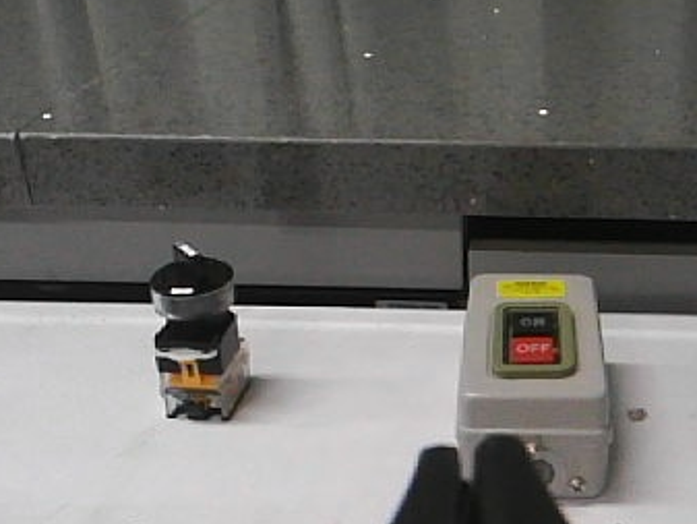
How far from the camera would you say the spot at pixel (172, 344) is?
Approximately 444 mm
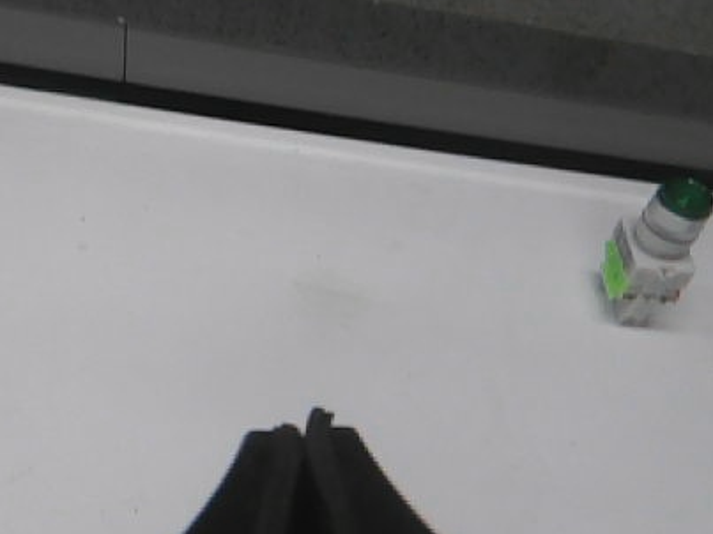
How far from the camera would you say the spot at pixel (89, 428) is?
Approximately 357 mm
